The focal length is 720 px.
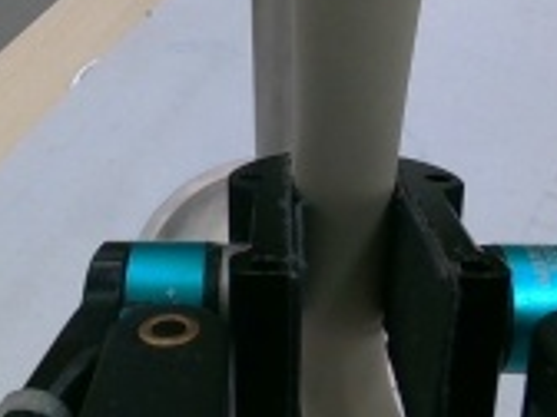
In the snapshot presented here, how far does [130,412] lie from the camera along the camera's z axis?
59 mm

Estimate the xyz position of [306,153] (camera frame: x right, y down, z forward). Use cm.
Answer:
(0.4, -0.7, 9.3)

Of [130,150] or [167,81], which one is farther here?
[167,81]

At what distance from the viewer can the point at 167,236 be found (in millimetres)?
361

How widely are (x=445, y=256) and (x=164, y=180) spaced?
12.36 inches

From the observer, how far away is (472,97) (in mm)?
417

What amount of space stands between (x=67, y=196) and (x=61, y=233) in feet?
0.07

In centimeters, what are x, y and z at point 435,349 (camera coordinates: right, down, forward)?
(1.7, 1.6, 8.1)

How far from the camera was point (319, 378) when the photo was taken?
0.10 m

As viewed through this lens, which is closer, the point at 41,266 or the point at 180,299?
the point at 180,299

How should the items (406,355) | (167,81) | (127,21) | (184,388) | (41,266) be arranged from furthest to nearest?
(127,21)
(167,81)
(41,266)
(406,355)
(184,388)

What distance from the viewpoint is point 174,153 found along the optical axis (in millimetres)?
394

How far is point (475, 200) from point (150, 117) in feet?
0.60

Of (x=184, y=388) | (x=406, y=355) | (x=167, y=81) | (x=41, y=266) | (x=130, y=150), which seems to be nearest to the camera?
(x=184, y=388)

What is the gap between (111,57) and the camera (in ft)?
1.41

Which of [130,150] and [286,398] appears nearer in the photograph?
[286,398]

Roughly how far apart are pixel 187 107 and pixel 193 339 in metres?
0.35

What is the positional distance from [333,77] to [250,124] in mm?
322

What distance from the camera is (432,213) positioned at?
3.52 inches

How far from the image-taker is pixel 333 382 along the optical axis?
4.02 inches

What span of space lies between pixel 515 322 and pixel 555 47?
1.322 ft

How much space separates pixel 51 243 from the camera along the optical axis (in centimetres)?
36.3

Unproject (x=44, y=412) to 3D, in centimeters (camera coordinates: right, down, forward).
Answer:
(-2.1, 1.8, 6.5)
